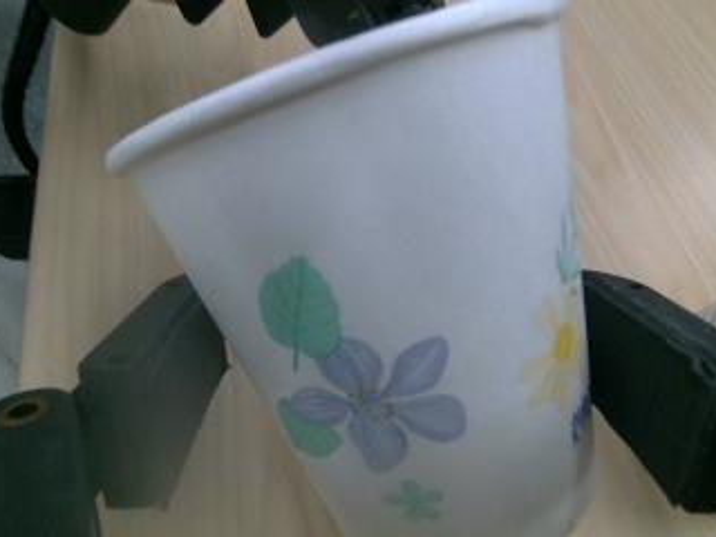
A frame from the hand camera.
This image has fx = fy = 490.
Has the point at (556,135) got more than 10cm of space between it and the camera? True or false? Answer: false
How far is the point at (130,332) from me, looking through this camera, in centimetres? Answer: 7.5cm
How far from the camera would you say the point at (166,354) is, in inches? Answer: 2.8in
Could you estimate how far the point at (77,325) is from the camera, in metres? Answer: 0.157m
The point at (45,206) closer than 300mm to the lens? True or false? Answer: true
